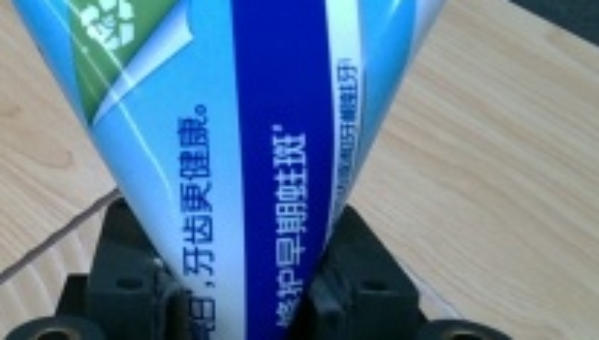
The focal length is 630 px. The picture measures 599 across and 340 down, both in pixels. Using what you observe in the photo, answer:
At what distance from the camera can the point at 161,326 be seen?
0.076 meters

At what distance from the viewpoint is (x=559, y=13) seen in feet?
4.661

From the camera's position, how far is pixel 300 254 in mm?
83

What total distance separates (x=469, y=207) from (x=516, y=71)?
91 mm

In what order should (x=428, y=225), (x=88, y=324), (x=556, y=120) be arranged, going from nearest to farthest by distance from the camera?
(x=88, y=324) → (x=428, y=225) → (x=556, y=120)

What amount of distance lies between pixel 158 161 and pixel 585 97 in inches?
11.89

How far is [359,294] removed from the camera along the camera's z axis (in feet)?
0.250

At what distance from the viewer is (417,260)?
0.266m

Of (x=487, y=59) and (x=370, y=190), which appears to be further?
(x=487, y=59)

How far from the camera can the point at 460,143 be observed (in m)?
0.307

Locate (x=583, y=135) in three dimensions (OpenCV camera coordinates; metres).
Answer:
(0.126, -0.015, 0.321)

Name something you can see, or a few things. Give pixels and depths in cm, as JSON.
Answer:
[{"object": "tube", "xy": [239, 91], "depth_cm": 7.7}]

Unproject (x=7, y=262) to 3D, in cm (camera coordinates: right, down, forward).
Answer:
(-11.6, 3.7, 23.4)

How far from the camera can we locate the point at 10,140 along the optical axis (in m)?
0.270

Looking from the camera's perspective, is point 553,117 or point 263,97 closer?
point 263,97

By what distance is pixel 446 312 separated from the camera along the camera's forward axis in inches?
9.98

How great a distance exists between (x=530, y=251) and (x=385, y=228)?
0.058 meters
